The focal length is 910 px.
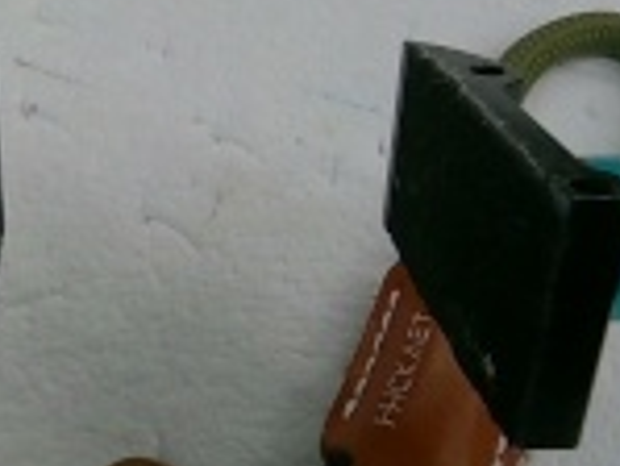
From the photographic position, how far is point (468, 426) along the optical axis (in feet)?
0.40

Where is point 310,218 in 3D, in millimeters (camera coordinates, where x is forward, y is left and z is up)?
(149, 1, 2)

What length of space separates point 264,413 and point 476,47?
0.259 ft

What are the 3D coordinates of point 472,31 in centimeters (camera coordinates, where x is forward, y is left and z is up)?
(17.2, -2.9, 3.7)

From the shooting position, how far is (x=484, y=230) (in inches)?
3.66

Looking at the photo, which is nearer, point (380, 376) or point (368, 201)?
point (380, 376)

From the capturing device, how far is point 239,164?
15.2 centimetres

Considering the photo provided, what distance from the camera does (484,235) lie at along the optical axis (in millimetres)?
93

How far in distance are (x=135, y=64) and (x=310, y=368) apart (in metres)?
0.06

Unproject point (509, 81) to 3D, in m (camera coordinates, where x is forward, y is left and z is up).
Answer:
(0.102, -0.021, 0.016)

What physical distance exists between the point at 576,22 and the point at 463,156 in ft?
0.27

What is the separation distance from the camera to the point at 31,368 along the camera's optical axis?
5.10 inches

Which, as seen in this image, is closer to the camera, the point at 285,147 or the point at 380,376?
the point at 380,376

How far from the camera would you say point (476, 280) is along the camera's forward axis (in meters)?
0.10

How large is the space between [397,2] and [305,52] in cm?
2.2

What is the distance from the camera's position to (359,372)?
128mm

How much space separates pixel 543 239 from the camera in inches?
3.26

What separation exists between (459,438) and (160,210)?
0.186 ft

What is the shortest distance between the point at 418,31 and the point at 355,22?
1.1 centimetres

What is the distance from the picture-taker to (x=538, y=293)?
0.275ft
